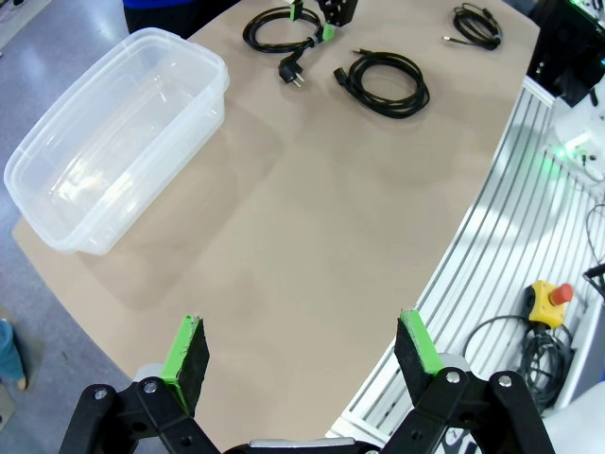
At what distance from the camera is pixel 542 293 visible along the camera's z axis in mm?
541

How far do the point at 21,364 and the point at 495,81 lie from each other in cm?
198.9

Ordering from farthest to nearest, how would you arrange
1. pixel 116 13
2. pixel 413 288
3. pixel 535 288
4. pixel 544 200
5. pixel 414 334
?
pixel 116 13, pixel 544 200, pixel 535 288, pixel 413 288, pixel 414 334

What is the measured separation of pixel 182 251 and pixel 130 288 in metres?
0.09

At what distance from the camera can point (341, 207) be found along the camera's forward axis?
47.9 cm

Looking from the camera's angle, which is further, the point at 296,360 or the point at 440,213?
the point at 440,213

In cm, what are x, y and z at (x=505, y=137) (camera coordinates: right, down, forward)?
(49.2, -23.2, 70.7)

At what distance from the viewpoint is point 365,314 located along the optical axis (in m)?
0.44

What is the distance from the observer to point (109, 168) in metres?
0.48

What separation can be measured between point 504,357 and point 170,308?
60.5 centimetres

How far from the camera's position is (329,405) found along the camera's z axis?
0.40 meters

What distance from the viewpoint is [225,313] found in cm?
43.0

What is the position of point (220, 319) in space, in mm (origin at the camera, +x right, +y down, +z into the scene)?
(-105, 111, 428)

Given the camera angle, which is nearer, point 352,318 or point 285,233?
point 352,318

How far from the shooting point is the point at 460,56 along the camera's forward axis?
591mm

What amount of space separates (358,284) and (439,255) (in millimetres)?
127

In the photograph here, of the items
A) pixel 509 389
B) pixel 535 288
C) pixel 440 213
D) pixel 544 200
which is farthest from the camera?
pixel 544 200

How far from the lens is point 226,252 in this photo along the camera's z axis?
1.491ft

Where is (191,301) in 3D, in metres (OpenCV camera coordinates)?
(-0.146, 0.089, 0.432)

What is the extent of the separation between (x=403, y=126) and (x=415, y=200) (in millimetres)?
132

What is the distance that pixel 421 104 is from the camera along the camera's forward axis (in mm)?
529

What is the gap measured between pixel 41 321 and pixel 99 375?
40.5 cm

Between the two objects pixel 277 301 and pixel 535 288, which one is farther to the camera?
pixel 535 288
